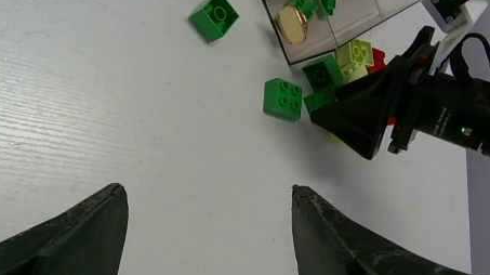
The dark green lego located at (x=323, y=75) to the right of fingertips?
a: Yes b: No
a
Looking at this image, would you say the small green lego located at (x=282, y=94) sits within 8 inches of the gripper's fingertips in a direct line?
a: No b: Yes
a
Suppose the gripper extends 4 inches forward. Do the fingertips end up short of the point level with the dark green lego located at (x=323, y=75)?
a: No b: Yes
b
